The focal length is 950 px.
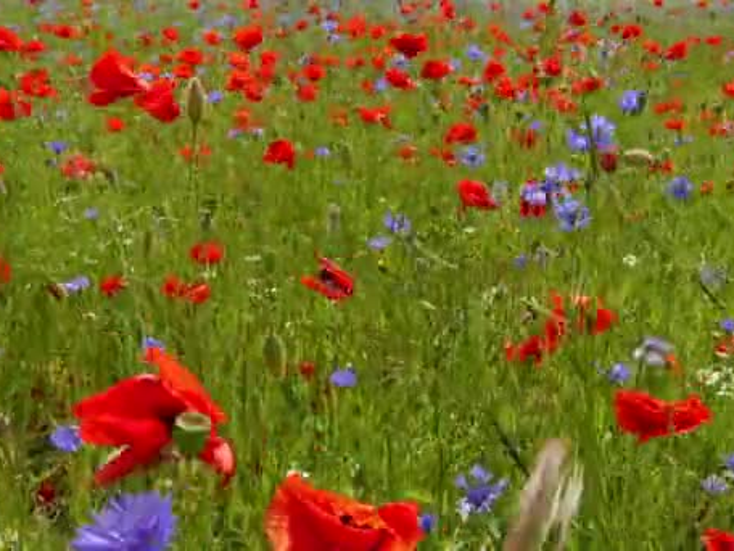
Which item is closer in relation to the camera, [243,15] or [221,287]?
[221,287]

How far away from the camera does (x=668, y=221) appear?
3.62 metres

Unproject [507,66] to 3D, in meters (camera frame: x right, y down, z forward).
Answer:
(1.01, -1.50, 6.76)

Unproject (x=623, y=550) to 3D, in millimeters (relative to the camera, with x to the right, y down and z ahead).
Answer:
(392, 419, 1433)

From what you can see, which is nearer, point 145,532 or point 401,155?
point 145,532

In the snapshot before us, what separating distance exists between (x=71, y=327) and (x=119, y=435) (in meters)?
1.37

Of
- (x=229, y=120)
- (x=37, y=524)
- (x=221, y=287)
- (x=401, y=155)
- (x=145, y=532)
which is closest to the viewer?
(x=145, y=532)

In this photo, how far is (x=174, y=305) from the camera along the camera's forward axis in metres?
2.12

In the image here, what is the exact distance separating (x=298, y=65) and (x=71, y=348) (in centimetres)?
445

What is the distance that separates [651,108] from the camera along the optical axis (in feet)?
18.4

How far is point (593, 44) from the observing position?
6241 mm

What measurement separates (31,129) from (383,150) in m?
1.82

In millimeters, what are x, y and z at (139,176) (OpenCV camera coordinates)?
(-958, -417, 4004)

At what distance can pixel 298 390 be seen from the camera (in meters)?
2.12

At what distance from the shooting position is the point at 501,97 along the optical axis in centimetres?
468

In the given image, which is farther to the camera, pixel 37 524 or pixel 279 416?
pixel 279 416

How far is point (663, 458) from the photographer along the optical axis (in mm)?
1801

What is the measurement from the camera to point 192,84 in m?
2.10

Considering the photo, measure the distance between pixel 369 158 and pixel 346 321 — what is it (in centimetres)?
190

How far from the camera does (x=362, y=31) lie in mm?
5893

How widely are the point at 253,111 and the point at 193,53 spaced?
2.46ft

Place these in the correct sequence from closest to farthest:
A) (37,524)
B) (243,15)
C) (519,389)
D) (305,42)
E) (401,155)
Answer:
(37,524) < (519,389) < (401,155) < (305,42) < (243,15)

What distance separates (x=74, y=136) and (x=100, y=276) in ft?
7.26
